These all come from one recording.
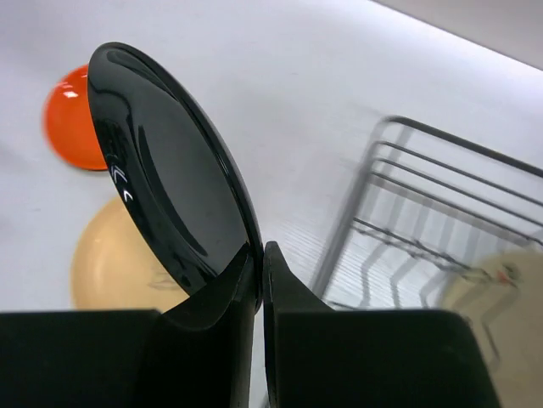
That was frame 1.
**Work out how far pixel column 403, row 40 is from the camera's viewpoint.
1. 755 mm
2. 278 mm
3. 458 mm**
3.

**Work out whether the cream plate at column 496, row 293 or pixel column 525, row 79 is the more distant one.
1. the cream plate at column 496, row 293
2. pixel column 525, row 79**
2.

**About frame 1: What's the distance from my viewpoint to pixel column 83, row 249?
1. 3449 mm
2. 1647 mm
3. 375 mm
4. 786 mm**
3.

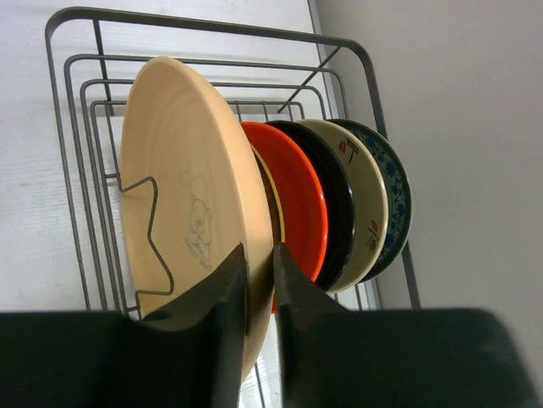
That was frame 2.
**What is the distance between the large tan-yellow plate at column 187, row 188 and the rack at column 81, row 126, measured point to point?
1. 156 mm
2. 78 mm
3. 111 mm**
1.

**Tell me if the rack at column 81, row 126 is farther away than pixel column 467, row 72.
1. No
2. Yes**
1.

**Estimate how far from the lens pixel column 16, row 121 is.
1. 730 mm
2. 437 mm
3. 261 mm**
3.

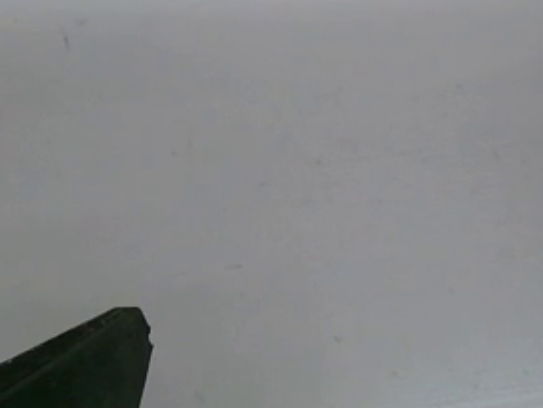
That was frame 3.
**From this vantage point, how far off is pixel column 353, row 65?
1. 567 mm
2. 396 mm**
1.

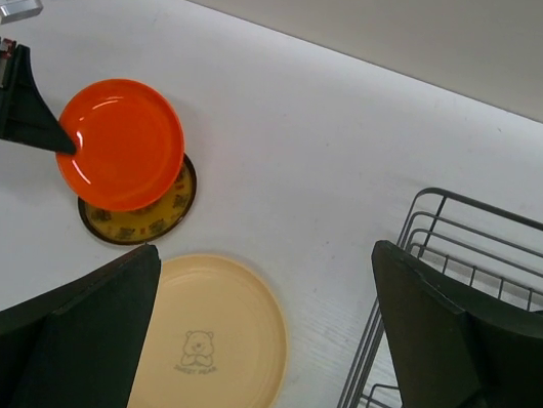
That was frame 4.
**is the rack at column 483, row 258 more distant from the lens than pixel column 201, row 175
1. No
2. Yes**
1.

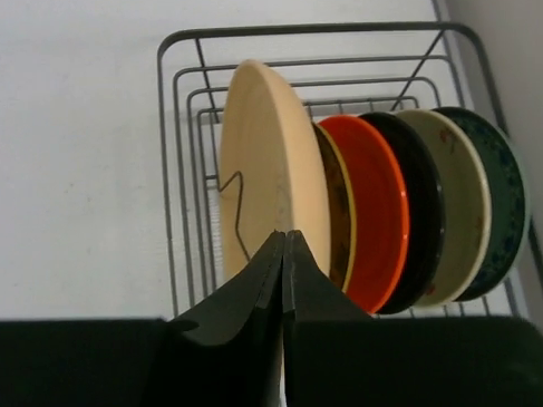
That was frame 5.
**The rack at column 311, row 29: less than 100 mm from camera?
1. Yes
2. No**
2.

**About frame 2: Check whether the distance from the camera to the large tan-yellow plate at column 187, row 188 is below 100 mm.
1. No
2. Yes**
1.

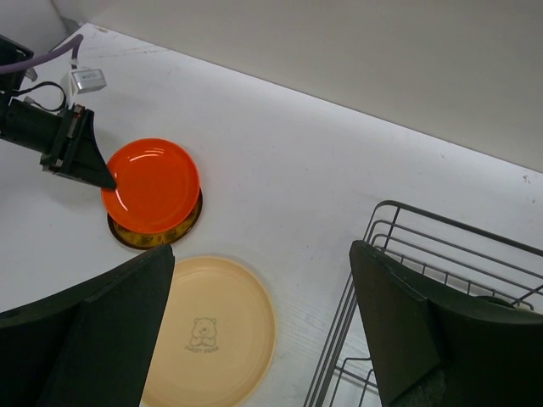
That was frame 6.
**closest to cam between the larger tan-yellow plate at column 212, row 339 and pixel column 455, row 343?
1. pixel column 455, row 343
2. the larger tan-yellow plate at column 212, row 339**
1.

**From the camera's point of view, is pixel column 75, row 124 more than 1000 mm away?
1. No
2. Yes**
1.

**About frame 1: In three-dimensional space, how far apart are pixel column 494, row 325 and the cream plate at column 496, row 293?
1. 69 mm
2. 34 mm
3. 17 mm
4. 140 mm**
2.

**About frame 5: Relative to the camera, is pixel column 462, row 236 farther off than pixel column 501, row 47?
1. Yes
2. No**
2.

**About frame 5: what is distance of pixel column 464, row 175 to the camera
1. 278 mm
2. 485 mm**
1.

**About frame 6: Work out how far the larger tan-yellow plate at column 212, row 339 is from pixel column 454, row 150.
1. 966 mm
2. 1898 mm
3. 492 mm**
3.

